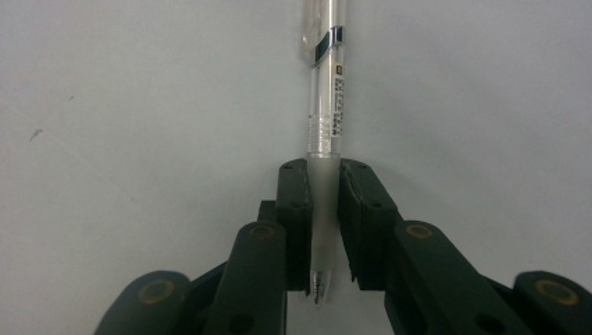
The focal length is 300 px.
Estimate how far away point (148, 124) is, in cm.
11.4
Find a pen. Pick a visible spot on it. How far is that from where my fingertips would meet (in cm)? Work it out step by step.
Where the fingertips would meet: at (319, 184), depth ≈ 11.2 cm
Pen: at (326, 122), depth ≈ 9.1 cm
Ahead = object depth - fingertip depth = 9.1 - 11.2 = -2.1 cm
Right of the fingertips ≈ 0.0 cm
Down from the fingertips ≈ -2.0 cm
Distance = √(ahead² + right² + down²) = √((-2.1)² + 0.0² + (-2.0)²) = 2.9 cm
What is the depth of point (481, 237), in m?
0.117
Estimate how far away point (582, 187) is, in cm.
11.5
